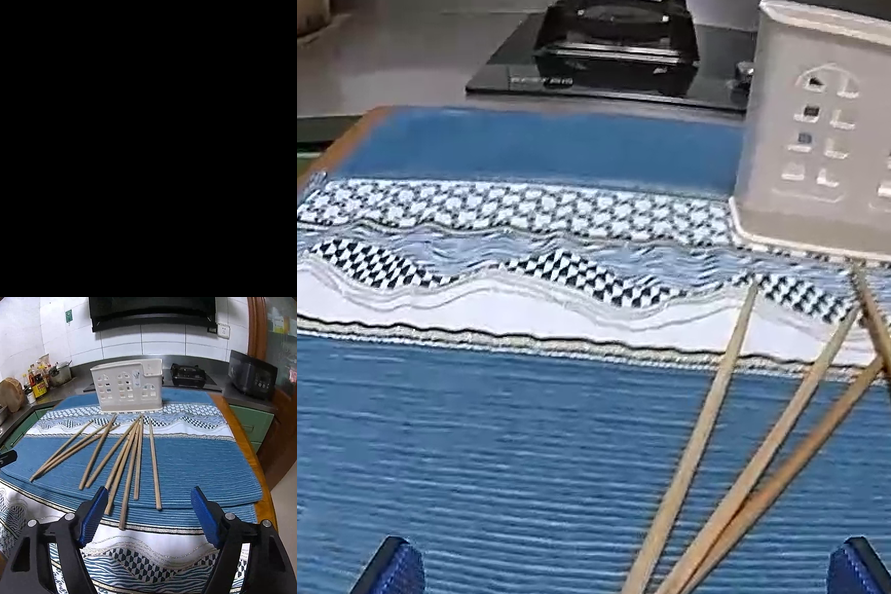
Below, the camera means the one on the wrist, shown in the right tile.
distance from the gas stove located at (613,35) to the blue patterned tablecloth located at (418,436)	66.9 cm.
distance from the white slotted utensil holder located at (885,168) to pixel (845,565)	30.8 cm.
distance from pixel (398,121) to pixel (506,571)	46.6 cm.
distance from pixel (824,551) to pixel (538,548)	10.9 cm.
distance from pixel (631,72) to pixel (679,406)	56.4 cm.
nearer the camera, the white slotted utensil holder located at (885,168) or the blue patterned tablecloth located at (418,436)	The blue patterned tablecloth.
